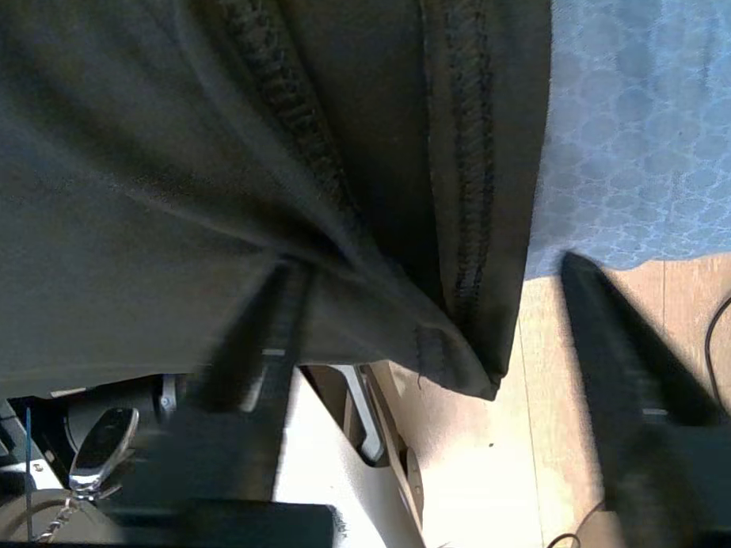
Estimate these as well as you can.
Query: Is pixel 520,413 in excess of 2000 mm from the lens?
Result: No
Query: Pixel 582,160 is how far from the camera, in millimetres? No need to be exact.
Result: ~102 mm
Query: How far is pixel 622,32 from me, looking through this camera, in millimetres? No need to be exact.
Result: ~85 mm
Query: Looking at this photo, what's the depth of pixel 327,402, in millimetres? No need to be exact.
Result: ~535 mm
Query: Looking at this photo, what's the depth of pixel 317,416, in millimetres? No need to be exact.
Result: ~515 mm
